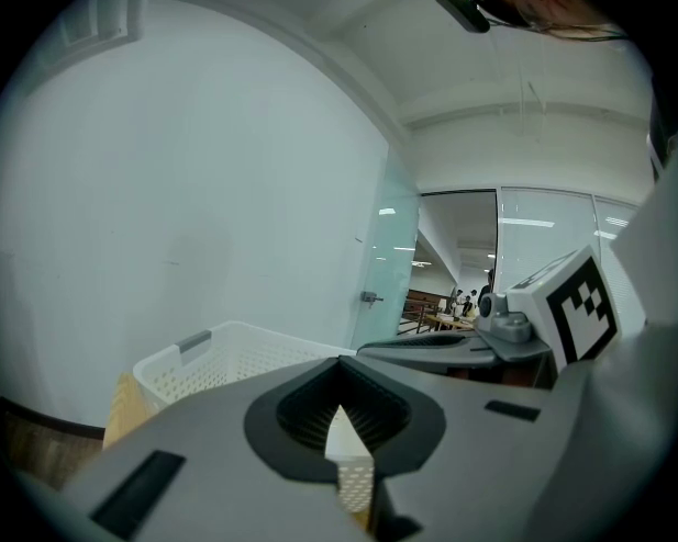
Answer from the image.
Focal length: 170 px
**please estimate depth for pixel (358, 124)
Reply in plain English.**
About 1.08 m.

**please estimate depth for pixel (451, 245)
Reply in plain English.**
About 3.74 m.

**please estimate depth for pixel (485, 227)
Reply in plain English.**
About 2.70 m.

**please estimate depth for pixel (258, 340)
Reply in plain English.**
About 0.35 m.

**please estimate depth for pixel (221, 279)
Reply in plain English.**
About 0.64 m.

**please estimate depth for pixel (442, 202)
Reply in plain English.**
About 2.58 m.

